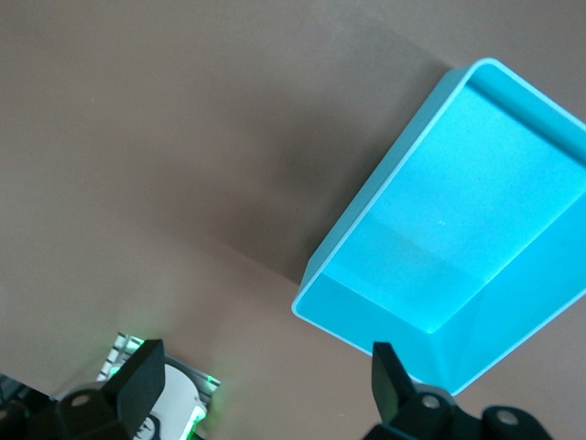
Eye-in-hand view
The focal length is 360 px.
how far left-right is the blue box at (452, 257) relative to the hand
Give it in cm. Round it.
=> Best guess: 22 centimetres to the right.
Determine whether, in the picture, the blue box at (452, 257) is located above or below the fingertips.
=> In the picture, the blue box at (452, 257) is above the fingertips.
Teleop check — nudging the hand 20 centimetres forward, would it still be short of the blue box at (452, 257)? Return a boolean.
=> true
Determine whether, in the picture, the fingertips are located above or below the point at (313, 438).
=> In the picture, the fingertips are above the point at (313, 438).
